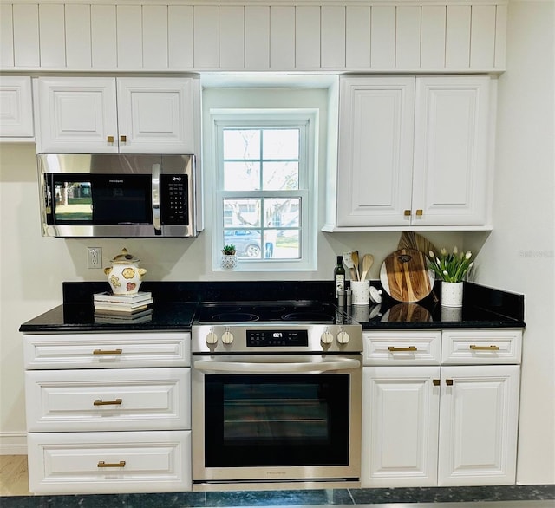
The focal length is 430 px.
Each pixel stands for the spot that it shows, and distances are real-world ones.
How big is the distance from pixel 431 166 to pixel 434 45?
2.07 ft

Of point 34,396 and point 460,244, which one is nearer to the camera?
point 34,396

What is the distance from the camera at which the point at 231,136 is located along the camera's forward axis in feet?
9.04

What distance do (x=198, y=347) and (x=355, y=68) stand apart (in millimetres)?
1647

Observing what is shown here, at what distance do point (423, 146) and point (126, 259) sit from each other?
175cm

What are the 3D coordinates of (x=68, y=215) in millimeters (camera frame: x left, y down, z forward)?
(1091, -202, 2248)

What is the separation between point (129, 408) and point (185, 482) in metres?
0.45

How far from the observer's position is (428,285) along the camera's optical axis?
2682mm

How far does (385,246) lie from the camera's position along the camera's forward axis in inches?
107

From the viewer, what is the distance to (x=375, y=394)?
213 cm

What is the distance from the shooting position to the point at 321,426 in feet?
6.91

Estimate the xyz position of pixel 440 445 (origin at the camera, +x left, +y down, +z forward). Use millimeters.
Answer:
(-816, 959, 2156)

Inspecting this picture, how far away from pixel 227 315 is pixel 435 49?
5.91ft

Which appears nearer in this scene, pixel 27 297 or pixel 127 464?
pixel 127 464

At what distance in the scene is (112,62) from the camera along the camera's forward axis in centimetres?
224

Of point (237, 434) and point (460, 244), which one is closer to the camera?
point (237, 434)

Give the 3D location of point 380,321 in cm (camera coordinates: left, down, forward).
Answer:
(-52, 34, 217)

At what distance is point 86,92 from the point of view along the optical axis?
2254mm

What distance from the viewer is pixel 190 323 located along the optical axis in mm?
2105

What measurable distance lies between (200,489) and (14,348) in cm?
151

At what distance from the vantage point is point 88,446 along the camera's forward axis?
2.09 meters
